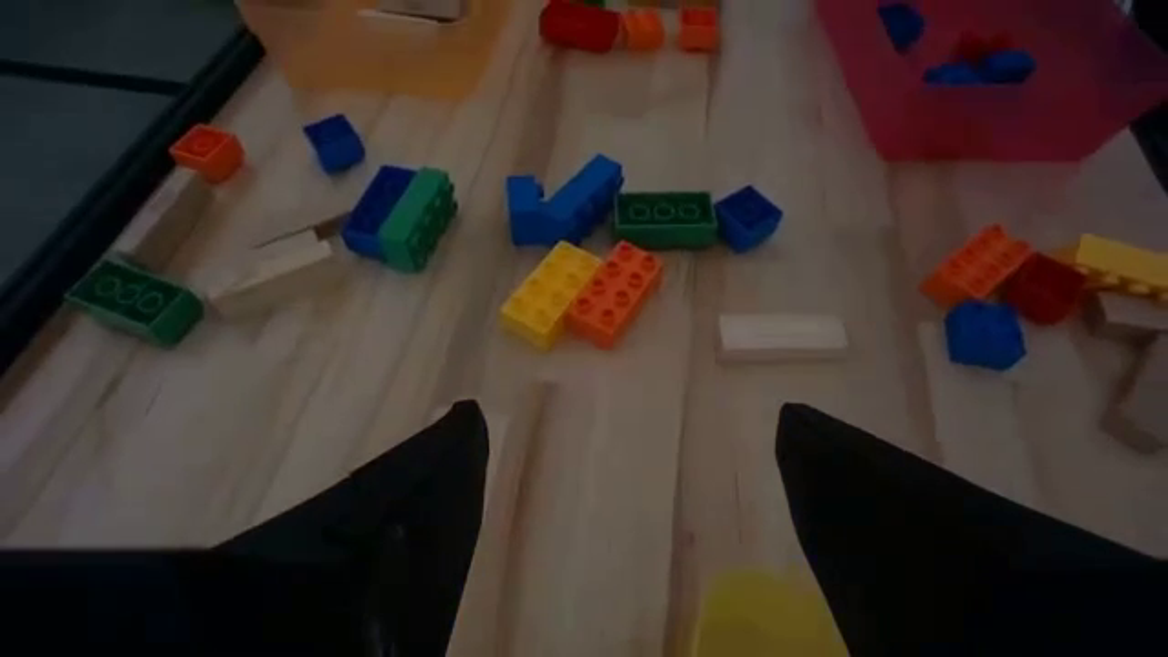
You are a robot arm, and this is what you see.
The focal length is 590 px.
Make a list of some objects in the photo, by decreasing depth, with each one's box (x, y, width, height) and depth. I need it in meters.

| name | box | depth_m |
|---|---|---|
| pink plastic bin | [818, 0, 350, 161] | 0.455 |
| blue toy brick | [303, 115, 62, 60] | 0.418 |
| orange toy brick | [170, 124, 75, 58] | 0.411 |
| blue toy brick | [341, 166, 75, 93] | 0.385 |
| green toy brick | [615, 192, 102, 58] | 0.380 |
| blue toy brick | [714, 186, 69, 68] | 0.378 |
| blue toy brick | [546, 155, 78, 90] | 0.373 |
| orange toy brick | [920, 224, 111, 84] | 0.364 |
| green toy brick | [378, 168, 80, 104] | 0.359 |
| red toy brick | [1004, 254, 84, 71] | 0.351 |
| orange toy brick | [568, 241, 94, 108] | 0.344 |
| green toy brick | [66, 257, 138, 90] | 0.342 |
| yellow block | [500, 241, 102, 109] | 0.340 |
| wooden block | [719, 314, 130, 49] | 0.337 |
| blue toy brick | [945, 299, 81, 71] | 0.333 |
| yellow block | [692, 571, 155, 86] | 0.271 |
| wooden block | [447, 381, 108, 276] | 0.270 |

